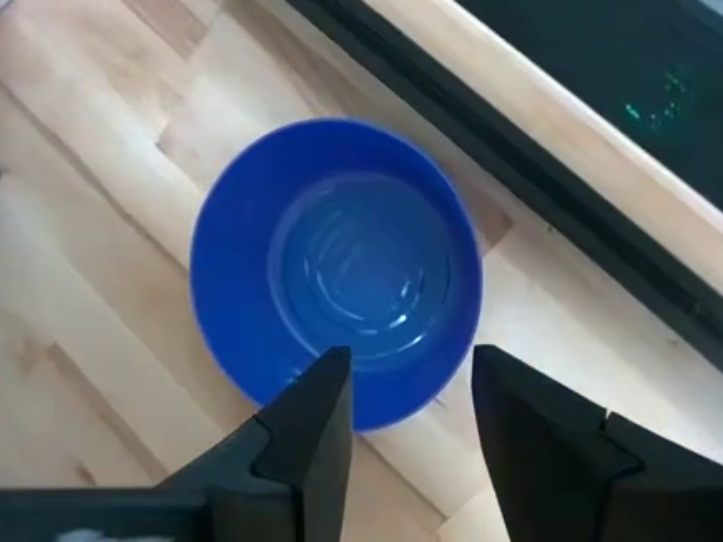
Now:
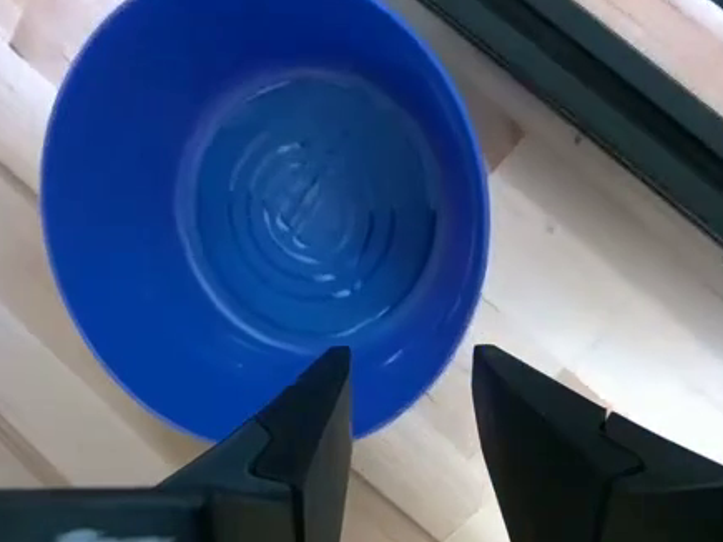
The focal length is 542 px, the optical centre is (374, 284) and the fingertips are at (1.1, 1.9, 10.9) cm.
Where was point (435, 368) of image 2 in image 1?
[442, 380]
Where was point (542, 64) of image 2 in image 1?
[523, 183]
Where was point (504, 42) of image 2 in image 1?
[500, 168]
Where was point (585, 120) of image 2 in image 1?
[552, 219]
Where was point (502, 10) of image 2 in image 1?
[499, 148]
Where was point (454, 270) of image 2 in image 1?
[459, 313]
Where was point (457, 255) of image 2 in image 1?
[462, 302]
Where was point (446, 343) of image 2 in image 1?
[450, 364]
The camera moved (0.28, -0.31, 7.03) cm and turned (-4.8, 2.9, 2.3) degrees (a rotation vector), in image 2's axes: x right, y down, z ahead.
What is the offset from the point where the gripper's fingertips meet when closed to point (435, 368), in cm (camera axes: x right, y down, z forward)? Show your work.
In image 1: (442, 380)
Lens distortion: small
Without the rotation = (442, 380) rotated by (4.8, -2.9, -2.3) degrees = (417, 331)
Shift in y = 331 - 368 = -37 px
Pixels from centre = 331 - 284 = 47 px
Depth = (focal length × move down - pixels from centre × move ahead) / shift = (542 × (-0.31) - 47 × 7.03) / (-37) = (-168.02 - 330.41) / (-37) = -498.43 / (-37) = 13.5 cm
Right of the camera = (x - centre x) × depth / focal length = (435 - 374) × 13.5 / 542 = 1.5 cm
Down from the camera = (y - centre y) × depth / focal length = (368 - 284) × 13.5 / 542 = 2.1 cm
From the fingertips = (right, down, depth) - fingertips = (1.5, 2.1, 13.5) - (1.1, 1.9, 10.9) = (0.4, 0.2, 2.6) cm
If I closed now, would that point be between the fingertips? no
